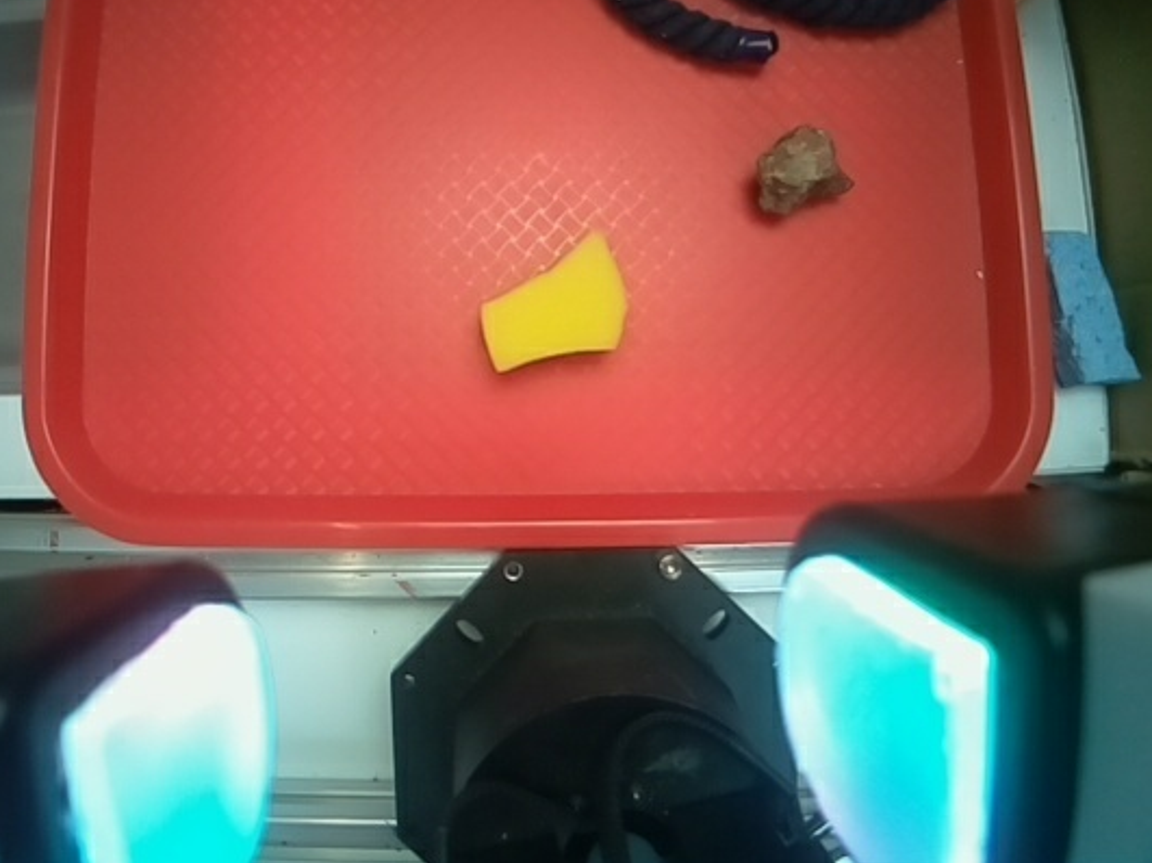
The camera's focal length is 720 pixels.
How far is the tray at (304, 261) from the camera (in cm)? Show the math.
Real span ~ 41.7 cm
Opposite edges: (33, 187), (1035, 187)
Span in pixels = 1035 - 33 = 1002 px
Depth = focal length * real span / span in pixels = 720 * 41.7 / 1002 = 30.0 cm
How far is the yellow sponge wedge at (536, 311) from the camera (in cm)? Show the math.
Real span ~ 5.5 cm
Opposite edges: (482, 328), (623, 285)
Span in pixels = sqrt((623 - 482)**2 + (328 - 285)**2) = 147 px
Depth = focal length * real span / span in pixels = 720 * 5.5 / 147 = 26.9 cm
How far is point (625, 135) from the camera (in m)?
0.300
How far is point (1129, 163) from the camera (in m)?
0.290
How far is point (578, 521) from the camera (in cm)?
27.4
